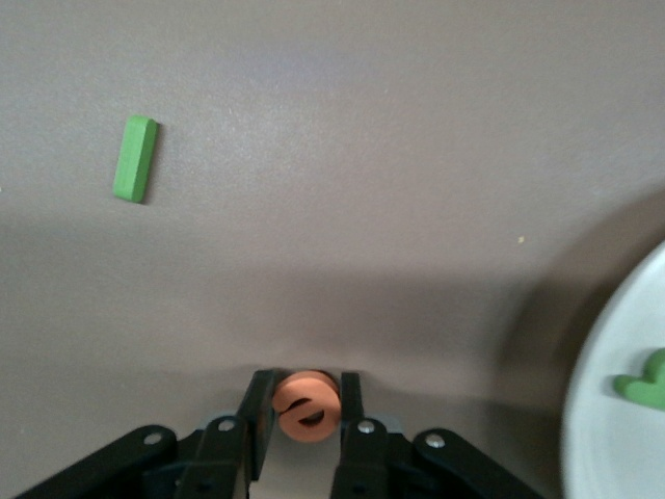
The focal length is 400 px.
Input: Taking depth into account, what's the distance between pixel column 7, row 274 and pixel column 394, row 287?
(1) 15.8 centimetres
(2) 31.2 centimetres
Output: 1
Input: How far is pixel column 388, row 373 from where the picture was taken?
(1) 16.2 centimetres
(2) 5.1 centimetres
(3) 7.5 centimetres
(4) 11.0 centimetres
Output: 1
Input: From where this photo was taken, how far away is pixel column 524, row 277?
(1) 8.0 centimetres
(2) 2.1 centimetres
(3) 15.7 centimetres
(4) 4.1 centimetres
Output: 3
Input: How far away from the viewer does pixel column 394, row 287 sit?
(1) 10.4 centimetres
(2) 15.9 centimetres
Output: 2
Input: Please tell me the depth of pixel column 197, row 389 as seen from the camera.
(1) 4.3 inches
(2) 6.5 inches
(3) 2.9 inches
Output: 2
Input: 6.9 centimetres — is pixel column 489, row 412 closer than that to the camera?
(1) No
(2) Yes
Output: 1
